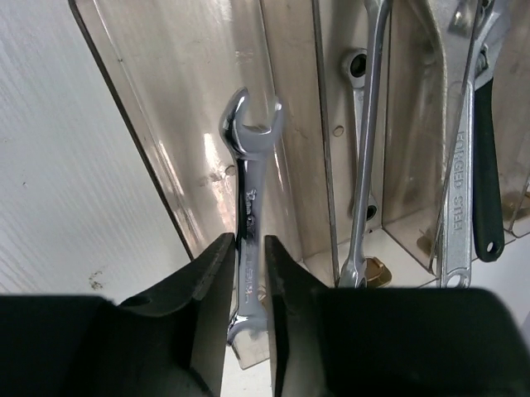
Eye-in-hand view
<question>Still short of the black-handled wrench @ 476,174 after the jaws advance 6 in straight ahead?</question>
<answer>Nope</answer>
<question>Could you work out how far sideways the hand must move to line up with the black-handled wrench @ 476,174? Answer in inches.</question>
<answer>6.0 in to the right</answer>
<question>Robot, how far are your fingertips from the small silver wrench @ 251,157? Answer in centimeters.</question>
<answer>3.8 cm</answer>
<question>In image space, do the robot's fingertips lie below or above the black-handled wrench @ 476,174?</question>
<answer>Below</answer>
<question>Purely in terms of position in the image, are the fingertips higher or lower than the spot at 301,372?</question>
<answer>Higher</answer>
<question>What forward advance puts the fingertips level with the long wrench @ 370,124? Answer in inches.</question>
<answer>2.6 in</answer>
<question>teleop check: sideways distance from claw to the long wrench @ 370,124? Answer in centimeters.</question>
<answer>6.5 cm to the right</answer>
